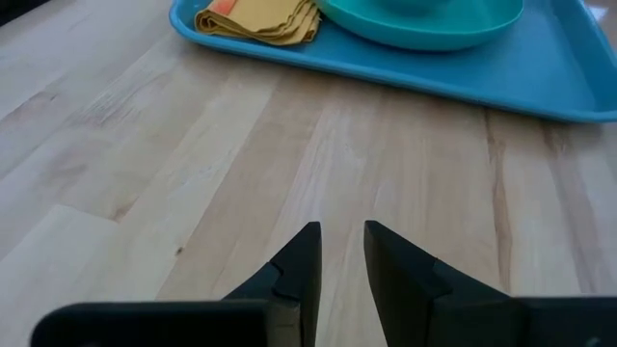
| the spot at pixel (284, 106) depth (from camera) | 27 centimeters. |
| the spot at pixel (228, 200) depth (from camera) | 21 centimeters. |
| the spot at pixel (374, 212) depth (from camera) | 21 centimeters. |
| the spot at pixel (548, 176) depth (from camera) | 24 centimeters. |
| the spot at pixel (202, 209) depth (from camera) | 21 centimeters. |
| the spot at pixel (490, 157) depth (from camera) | 25 centimeters. |
